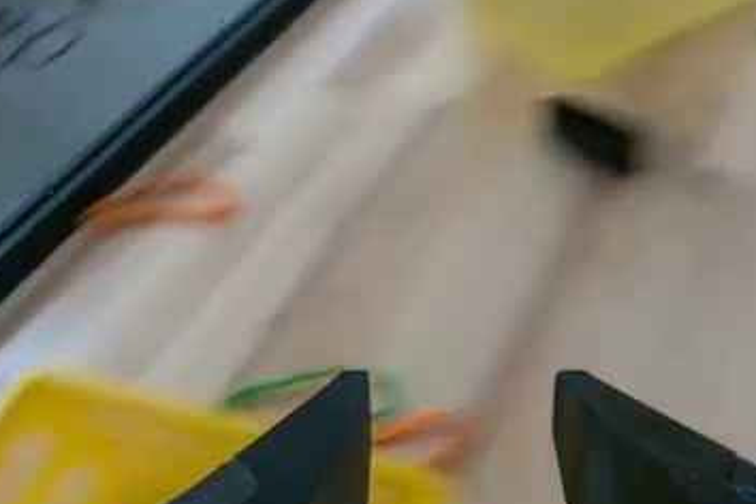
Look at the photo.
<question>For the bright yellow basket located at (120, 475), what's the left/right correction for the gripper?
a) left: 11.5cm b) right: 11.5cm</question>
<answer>a) left: 11.5cm</answer>
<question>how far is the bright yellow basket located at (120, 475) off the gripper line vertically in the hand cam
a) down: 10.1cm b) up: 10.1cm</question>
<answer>a) down: 10.1cm</answer>
